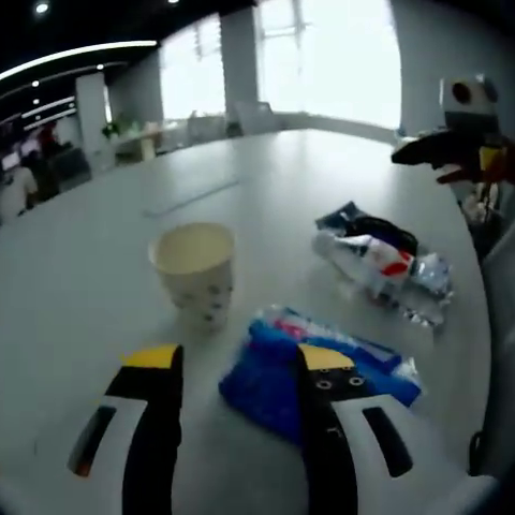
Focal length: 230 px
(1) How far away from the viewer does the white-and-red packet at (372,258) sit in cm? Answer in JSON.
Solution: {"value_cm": 19.8}
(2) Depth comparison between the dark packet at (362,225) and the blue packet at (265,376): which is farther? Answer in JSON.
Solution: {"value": "dark packet"}
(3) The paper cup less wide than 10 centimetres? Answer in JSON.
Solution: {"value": true}
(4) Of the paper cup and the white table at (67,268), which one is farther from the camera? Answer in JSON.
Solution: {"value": "white table"}
